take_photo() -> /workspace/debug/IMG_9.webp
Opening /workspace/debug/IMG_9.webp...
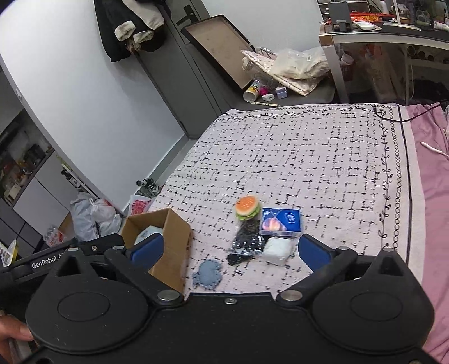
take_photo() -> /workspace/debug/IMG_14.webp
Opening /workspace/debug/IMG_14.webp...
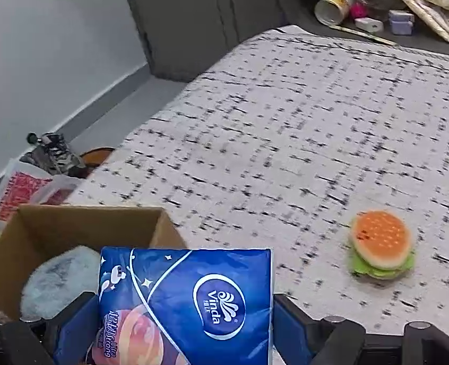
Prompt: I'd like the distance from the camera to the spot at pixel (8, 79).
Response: Approx. 1178 mm.

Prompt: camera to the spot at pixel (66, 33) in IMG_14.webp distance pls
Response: Approx. 1314 mm.

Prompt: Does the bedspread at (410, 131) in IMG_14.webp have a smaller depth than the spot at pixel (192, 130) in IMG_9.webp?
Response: Yes.

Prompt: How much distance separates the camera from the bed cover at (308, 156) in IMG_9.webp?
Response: Approx. 470 mm.

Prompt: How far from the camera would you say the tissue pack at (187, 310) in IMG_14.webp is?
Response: Approx. 123 mm.

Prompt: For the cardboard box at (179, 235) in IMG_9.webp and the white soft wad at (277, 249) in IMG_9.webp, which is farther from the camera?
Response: The cardboard box.

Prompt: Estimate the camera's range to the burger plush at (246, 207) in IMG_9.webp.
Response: Approx. 412 mm.

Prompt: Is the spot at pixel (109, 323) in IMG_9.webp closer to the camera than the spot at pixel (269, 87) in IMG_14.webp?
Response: Yes.

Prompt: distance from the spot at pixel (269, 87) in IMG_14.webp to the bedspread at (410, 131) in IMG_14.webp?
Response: Approx. 202 mm.

